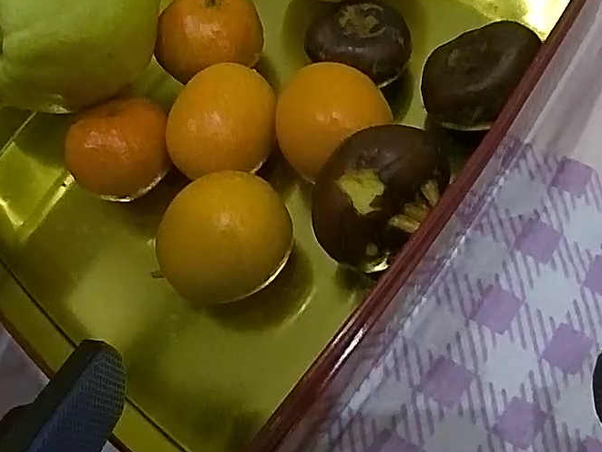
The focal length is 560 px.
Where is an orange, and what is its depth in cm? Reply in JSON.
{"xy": [329, 101], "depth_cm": 16.3}
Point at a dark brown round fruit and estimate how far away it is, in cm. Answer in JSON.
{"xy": [385, 175], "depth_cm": 14.4}
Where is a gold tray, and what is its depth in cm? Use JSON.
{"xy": [223, 385], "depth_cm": 15.8}
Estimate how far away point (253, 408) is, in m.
0.154
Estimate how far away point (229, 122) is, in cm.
16.8
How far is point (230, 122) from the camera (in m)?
0.169
